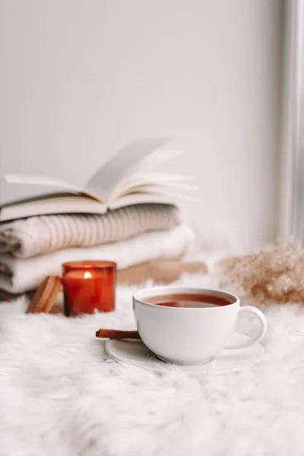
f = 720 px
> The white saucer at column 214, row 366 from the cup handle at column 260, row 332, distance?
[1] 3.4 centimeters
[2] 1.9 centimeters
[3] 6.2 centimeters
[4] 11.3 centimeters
[3] 6.2 centimeters
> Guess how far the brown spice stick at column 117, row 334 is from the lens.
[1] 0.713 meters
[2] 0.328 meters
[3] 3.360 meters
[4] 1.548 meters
[1] 0.713 meters
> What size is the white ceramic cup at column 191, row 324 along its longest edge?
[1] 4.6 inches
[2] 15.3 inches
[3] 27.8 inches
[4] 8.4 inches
[1] 4.6 inches
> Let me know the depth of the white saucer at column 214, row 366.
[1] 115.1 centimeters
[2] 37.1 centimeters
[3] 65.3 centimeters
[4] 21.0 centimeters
[3] 65.3 centimeters
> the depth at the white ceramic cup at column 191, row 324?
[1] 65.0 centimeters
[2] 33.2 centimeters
[1] 65.0 centimeters
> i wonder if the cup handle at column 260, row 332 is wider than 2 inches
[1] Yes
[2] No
[2] No
